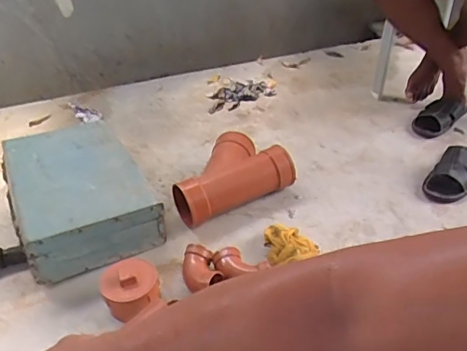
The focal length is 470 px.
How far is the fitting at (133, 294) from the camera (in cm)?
95.5
